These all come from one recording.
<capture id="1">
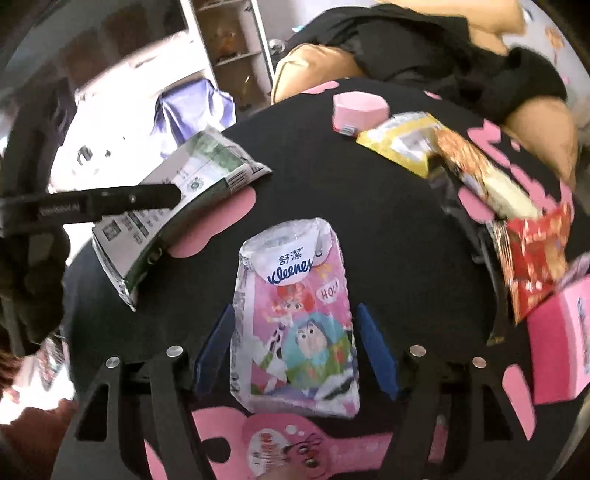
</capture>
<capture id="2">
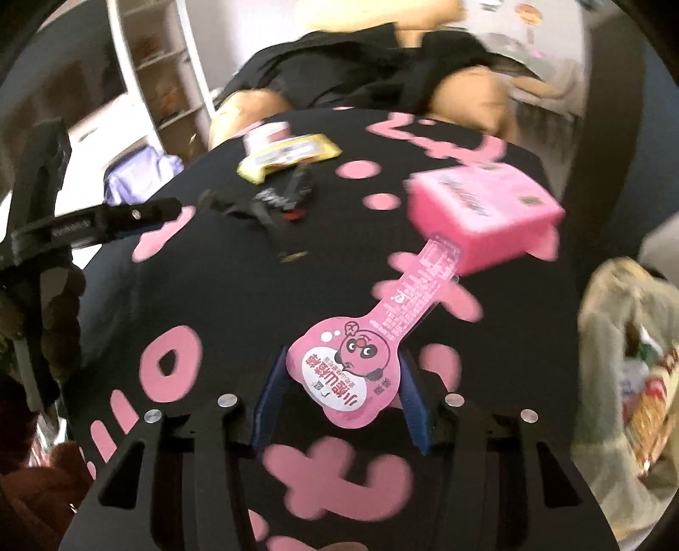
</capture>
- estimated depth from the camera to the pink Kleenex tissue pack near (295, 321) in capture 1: 0.12 metres
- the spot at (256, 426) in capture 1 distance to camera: 0.08 metres
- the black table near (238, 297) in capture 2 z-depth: 0.18 metres
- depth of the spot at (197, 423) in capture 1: 0.09 metres
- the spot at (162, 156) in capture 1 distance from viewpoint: 1.31 metres
